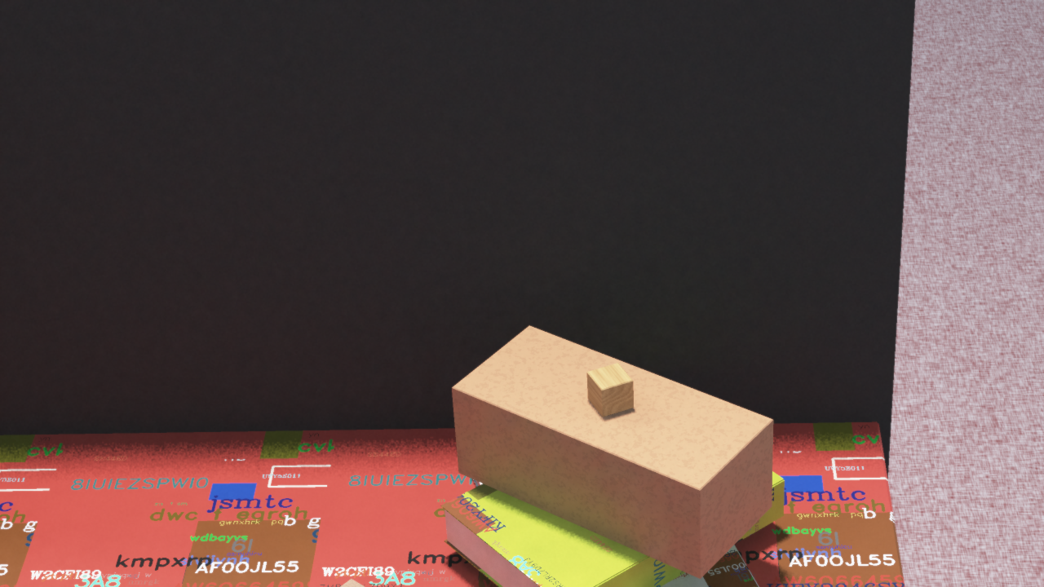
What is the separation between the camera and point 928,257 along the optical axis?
3.51m

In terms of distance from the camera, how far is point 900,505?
299.7 cm

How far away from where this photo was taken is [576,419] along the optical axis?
1592 millimetres

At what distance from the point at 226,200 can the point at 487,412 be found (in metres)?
0.27

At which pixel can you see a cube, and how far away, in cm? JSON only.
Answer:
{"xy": [610, 390], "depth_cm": 158.1}

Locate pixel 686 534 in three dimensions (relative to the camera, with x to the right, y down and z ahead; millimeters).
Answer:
(117, 171, 1549)

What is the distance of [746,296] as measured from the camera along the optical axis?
1724 mm

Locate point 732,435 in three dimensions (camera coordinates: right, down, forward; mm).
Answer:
(152, 102, 1566)

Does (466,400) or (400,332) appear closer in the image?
(466,400)

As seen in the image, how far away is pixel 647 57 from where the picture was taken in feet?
5.28

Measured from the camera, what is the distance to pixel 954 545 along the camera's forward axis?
9.594 ft

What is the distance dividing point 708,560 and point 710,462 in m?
0.07

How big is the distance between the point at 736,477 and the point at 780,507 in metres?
0.12

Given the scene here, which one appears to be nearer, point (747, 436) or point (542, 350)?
point (747, 436)

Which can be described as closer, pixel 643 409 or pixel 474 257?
pixel 643 409

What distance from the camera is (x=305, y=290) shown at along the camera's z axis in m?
1.74

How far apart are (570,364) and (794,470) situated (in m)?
0.22

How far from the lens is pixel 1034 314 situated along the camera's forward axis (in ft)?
11.03
